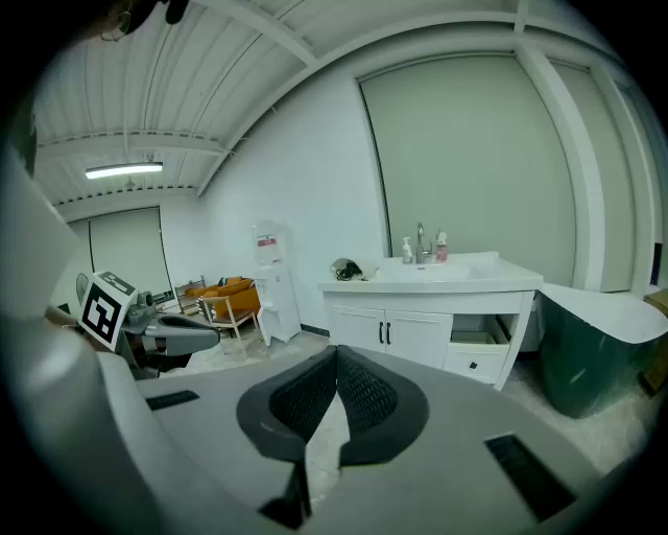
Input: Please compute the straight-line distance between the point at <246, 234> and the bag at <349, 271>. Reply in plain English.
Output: 1.892 m or so.
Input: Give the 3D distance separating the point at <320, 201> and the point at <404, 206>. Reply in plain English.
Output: I get 0.701 m.
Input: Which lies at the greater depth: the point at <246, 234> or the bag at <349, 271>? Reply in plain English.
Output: The more distant is the point at <246, 234>.
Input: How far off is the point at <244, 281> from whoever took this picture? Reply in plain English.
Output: Maybe 2.038 m.
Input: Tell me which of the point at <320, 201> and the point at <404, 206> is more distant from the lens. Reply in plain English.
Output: Looks like the point at <320, 201>.
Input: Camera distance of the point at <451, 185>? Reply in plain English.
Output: Close to 0.893 m.
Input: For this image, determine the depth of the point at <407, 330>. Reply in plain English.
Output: Roughly 0.654 m from the viewpoint.
